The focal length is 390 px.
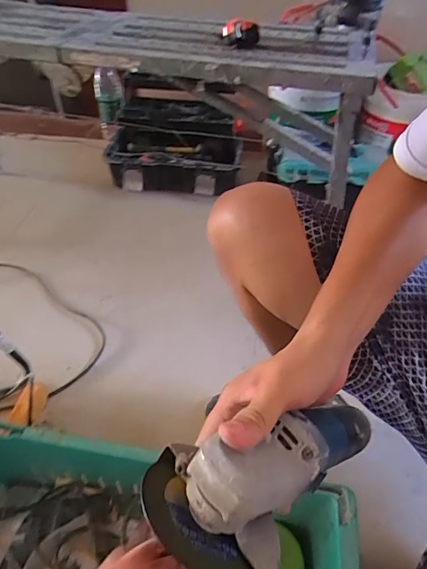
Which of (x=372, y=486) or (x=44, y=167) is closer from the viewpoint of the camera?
(x=372, y=486)

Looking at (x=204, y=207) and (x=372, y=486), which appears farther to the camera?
(x=204, y=207)

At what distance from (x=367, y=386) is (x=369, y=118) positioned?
0.984m

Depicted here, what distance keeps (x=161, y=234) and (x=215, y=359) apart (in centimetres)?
45.0

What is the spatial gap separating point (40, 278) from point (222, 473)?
3.190ft

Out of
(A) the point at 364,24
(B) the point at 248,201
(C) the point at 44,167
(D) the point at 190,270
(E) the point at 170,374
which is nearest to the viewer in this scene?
(B) the point at 248,201

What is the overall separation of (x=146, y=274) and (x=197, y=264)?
0.498 ft

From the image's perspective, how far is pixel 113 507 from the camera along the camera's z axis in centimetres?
66.2

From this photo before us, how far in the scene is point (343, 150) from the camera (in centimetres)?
74.1

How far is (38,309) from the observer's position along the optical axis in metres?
0.994

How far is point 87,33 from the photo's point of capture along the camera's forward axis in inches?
31.50

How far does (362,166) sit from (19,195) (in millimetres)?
1213

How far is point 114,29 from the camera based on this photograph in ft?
2.686

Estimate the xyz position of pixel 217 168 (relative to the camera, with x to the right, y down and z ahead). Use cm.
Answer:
(1.5, -38.1, 128.5)

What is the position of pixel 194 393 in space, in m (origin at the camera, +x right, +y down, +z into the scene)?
(-0.044, 0.248, 0.895)

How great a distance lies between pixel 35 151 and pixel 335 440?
148.1cm

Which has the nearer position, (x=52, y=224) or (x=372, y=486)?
(x=372, y=486)

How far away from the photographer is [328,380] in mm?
314

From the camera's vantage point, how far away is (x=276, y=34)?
0.800 metres

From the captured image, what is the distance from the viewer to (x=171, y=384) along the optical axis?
915 mm

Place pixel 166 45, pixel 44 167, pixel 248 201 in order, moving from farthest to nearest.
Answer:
pixel 44 167, pixel 166 45, pixel 248 201

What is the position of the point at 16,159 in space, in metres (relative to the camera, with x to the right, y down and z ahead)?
(-0.728, -0.462, 1.455)

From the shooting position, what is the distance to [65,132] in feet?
5.369
